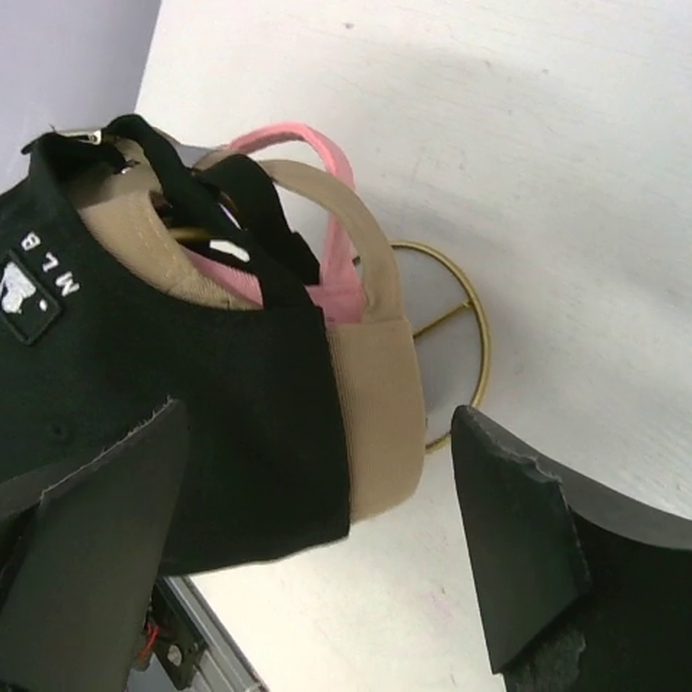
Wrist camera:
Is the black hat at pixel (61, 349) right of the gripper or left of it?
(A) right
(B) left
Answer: B
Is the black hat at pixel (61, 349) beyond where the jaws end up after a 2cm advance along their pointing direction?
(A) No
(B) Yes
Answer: B
